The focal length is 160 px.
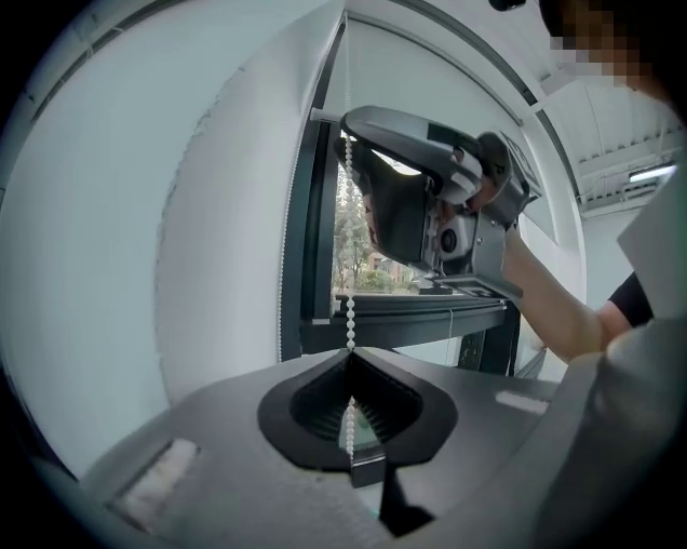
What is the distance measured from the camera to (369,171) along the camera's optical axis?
119 mm

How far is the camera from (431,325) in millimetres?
368

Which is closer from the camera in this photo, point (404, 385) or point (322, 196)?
point (404, 385)

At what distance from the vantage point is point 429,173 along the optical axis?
100 mm

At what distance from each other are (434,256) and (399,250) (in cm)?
3.3

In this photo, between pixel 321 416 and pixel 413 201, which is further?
pixel 413 201

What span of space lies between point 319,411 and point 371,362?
0.04 m

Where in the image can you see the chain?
(350, 311)

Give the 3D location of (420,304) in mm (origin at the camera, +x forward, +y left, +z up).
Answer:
(360, -182, -71)

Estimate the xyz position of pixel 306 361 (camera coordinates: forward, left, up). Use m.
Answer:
(0.085, 0.021, -0.050)

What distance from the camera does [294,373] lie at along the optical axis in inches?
2.80

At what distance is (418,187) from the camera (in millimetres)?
123

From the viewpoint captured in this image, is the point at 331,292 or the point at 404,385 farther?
the point at 331,292

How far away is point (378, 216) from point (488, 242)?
0.09m

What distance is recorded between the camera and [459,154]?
3.36 inches

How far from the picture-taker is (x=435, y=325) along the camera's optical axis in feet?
1.22

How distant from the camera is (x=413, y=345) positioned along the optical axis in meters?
0.36

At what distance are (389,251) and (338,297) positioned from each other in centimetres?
19.7
